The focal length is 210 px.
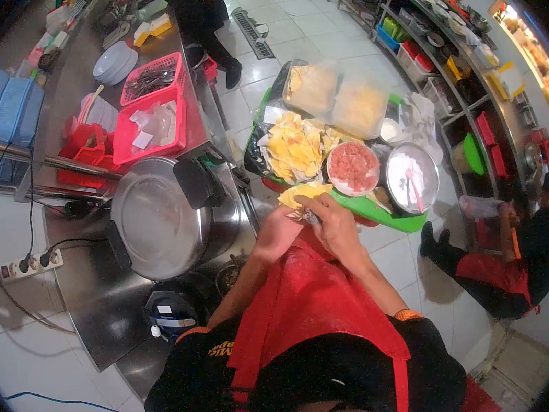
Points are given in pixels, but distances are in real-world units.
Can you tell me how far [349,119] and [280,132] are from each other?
22.8 cm

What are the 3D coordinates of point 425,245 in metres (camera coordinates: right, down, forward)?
(1.241, 0.312, 1.387)

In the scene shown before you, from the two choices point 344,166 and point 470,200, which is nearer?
point 344,166

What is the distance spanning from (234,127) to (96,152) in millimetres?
1065

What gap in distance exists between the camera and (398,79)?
5.285 feet

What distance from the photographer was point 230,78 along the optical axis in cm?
161.6

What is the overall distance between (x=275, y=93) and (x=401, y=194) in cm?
56.7

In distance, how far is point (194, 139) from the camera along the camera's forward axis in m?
0.686

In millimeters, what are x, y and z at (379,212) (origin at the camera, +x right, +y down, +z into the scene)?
(344, 18, 631)

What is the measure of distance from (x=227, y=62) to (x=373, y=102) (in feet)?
5.398

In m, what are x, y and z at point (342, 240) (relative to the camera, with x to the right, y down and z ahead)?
(0.120, 0.060, 0.356)

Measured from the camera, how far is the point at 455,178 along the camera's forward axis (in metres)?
1.372

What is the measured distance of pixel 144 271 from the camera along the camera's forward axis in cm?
52.8

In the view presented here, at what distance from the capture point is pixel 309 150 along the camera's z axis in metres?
0.601

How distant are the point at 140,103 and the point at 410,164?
104.7cm

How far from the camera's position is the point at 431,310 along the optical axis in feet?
4.570

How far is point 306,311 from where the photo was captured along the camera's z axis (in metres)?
0.245

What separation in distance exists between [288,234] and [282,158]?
27.8 centimetres

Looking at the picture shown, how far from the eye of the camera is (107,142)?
23.60 inches

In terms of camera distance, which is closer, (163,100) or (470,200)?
(163,100)
